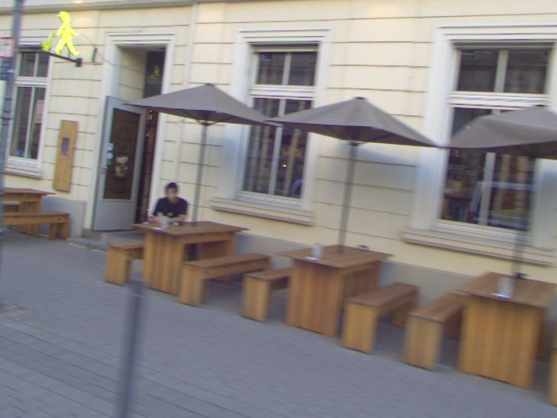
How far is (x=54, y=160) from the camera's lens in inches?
419

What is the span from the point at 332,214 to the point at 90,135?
4966mm

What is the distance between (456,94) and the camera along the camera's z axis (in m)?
6.95

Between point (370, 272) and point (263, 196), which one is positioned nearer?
point (370, 272)

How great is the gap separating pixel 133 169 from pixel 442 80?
594 cm

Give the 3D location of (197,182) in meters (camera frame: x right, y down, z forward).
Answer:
(-1.22, -0.39, 8.79)

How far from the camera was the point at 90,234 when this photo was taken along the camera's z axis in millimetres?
10058

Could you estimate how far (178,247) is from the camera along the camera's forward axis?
7.01m

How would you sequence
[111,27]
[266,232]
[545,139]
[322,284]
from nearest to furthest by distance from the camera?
1. [545,139]
2. [322,284]
3. [266,232]
4. [111,27]

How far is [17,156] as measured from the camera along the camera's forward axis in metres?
12.4

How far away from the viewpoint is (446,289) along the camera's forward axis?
6.72m

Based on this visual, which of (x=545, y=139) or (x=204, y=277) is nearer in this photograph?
(x=545, y=139)

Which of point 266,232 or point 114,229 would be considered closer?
point 266,232

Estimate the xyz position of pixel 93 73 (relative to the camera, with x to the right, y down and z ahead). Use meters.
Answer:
(-3.24, -2.28, 10.18)

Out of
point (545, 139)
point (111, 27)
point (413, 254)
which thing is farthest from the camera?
point (111, 27)

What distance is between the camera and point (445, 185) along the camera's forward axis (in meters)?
7.42

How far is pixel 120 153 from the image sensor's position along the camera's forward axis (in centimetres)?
1039

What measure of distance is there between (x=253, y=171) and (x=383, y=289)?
9.58ft

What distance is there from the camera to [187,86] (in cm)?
893

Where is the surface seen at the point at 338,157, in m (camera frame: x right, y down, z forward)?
(0.80, -0.65, 7.55)

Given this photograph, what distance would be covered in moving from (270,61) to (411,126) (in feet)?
9.25

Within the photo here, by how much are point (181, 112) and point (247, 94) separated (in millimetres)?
1446

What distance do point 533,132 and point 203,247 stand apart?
4.75 metres
